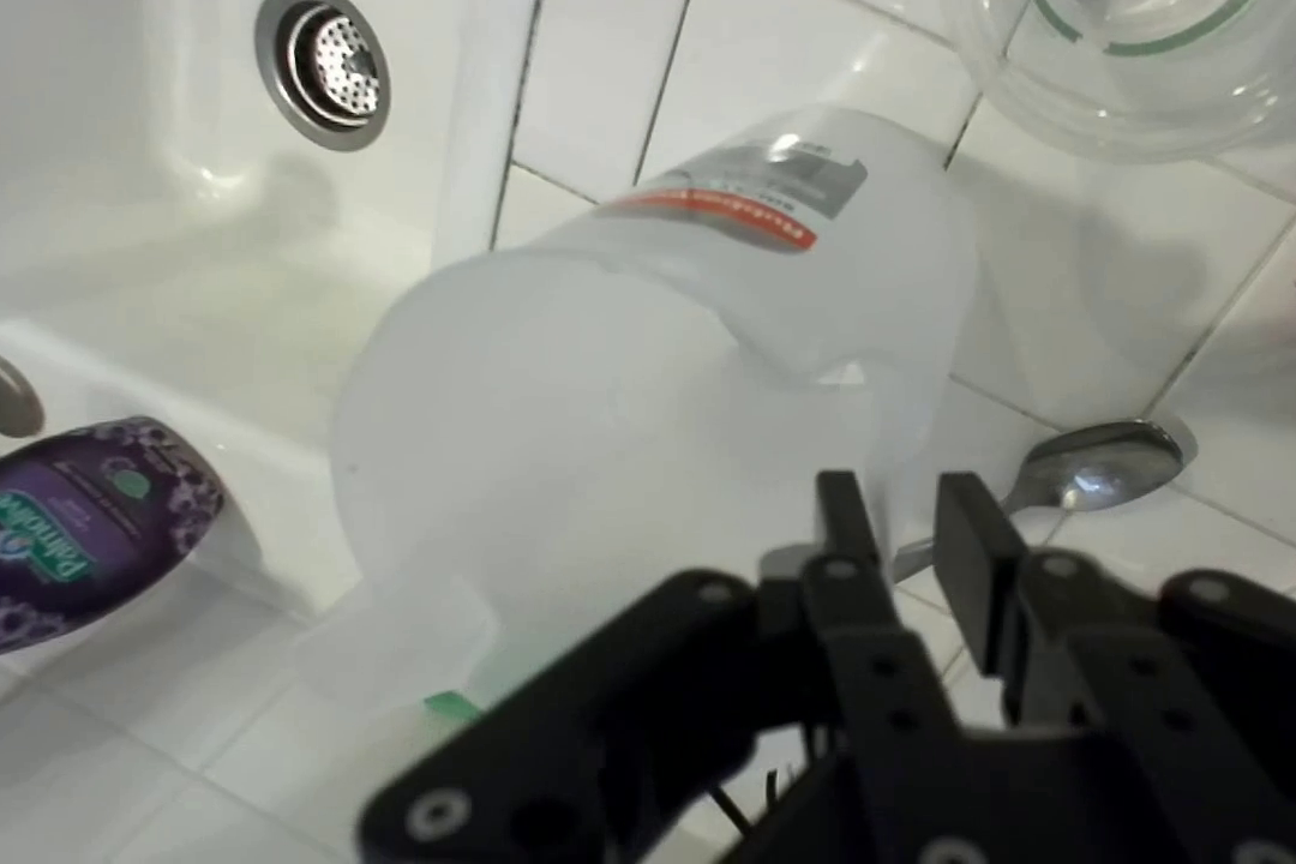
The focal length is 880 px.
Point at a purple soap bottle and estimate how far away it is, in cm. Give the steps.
Location: (82, 529)
Edge pixels: (54, 437), (109, 611)
Apparent span = √((109 - 54)² + (611 - 437)²) = 182 px
Actual span ≈ 10.5 cm
Distance from the camera = focal length · actual span / apparent span = 880 · 10.5 / 182 = 50.8 cm
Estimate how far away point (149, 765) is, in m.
0.49
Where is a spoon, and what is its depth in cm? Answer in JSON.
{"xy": [1102, 462], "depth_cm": 33.2}
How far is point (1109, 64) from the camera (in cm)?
28.8
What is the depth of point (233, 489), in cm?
54.9
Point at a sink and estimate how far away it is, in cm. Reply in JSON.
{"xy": [214, 265], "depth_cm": 65.3}
